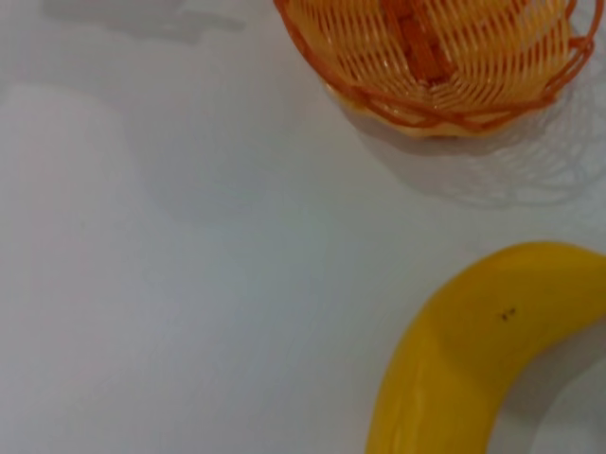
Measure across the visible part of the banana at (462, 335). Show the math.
True span ≈ 3.6 cm
Endpoints: (427, 304), (514, 380)
Apparent span = √((514 - 427)² + (380 - 304)²) = 116 px
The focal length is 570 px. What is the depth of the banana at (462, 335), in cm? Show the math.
Distance from the camera = focal length · true span / apparent span = 570 · 3.6 / 116 = 17.7 cm
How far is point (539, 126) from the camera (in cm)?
24.4
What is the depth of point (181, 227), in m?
0.246
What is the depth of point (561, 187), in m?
0.230
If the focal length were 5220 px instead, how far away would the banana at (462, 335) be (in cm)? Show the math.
Distance from the camera = focal length · true span / apparent span = 5220 · 3.6 / 116 = 162.0 cm
